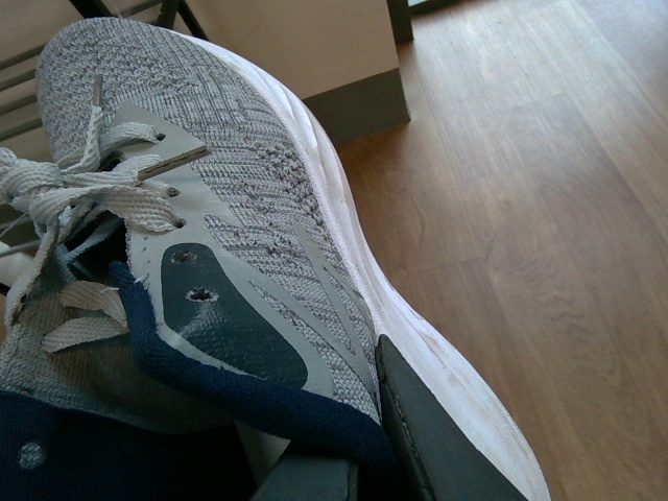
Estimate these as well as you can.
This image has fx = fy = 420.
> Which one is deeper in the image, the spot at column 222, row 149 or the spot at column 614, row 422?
Comparing the spot at column 614, row 422 with the spot at column 222, row 149, the object at greater depth is the spot at column 614, row 422.
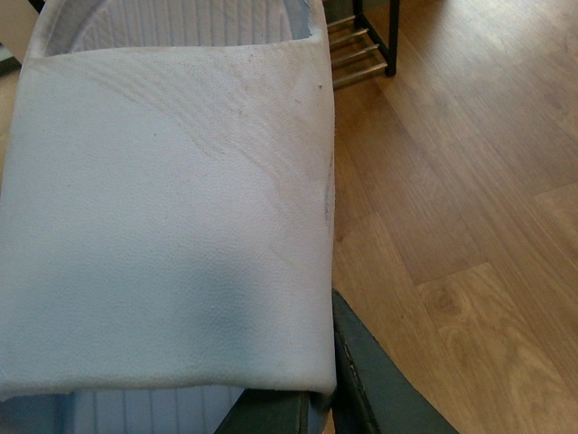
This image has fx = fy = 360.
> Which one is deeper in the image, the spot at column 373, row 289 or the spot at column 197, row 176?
Comparing the spot at column 197, row 176 with the spot at column 373, row 289, the object at greater depth is the spot at column 373, row 289.
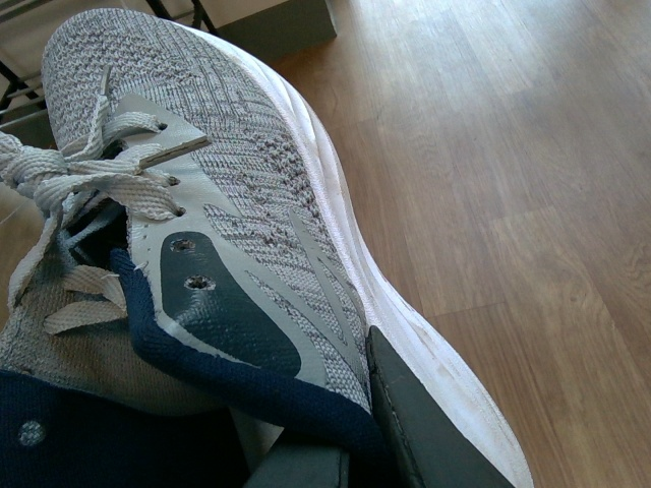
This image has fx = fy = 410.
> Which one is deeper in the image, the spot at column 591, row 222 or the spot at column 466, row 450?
Comparing the spot at column 466, row 450 with the spot at column 591, row 222, the object at greater depth is the spot at column 591, row 222.
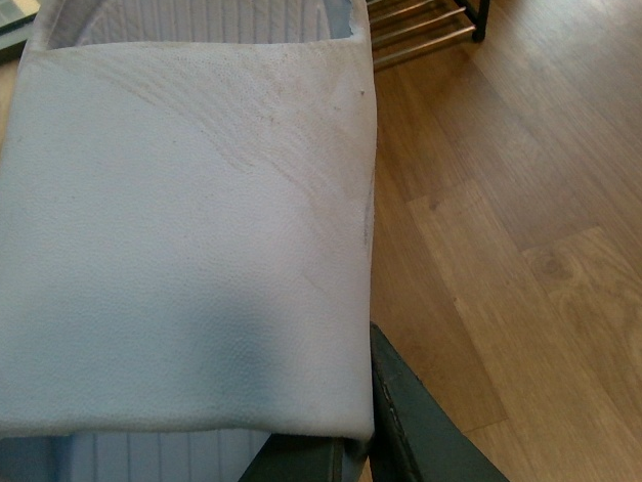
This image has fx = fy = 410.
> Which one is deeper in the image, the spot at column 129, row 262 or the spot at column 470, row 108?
Comparing the spot at column 470, row 108 with the spot at column 129, row 262, the object at greater depth is the spot at column 470, row 108.
